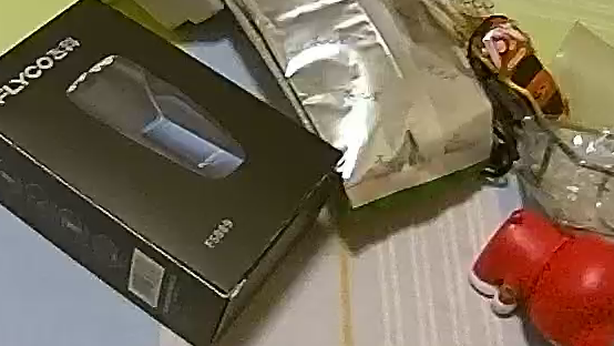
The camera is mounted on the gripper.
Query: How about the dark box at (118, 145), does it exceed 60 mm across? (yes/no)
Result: yes
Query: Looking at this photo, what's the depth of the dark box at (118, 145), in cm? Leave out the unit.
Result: 29.0
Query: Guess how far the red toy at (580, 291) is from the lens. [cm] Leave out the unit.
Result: 29.4
